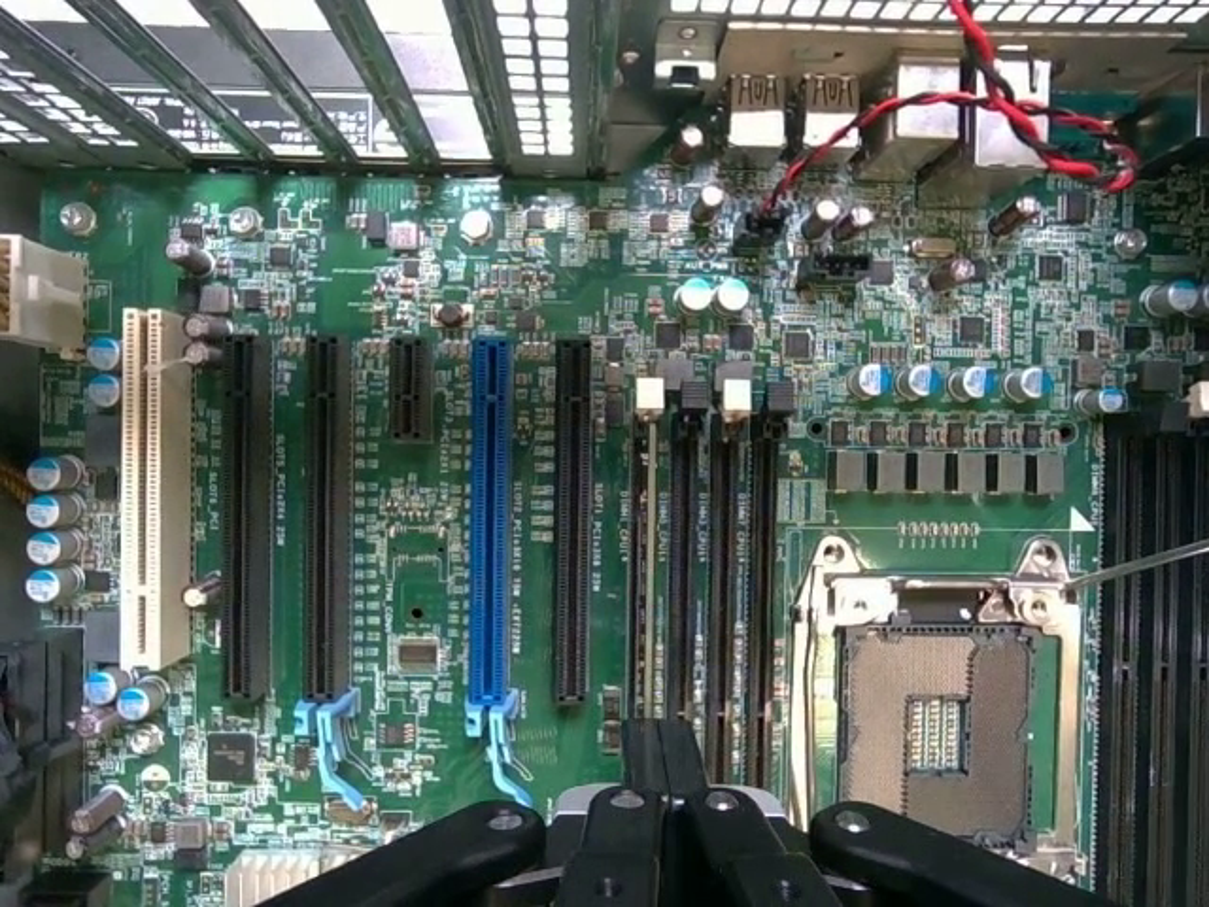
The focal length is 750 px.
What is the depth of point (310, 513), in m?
0.185
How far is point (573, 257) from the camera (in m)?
0.192
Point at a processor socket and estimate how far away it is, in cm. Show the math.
Location: (937, 709)
Edges: (789, 690), (1076, 696)
Size in the image = √((1076 - 789)² + (696 - 690)²) = 287 px
Physical size ≈ 7.7 cm
Distance from the camera = focal length · physical size / size in the image = 750 · 7.7 / 287 = 20.1 cm
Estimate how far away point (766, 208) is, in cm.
17.3
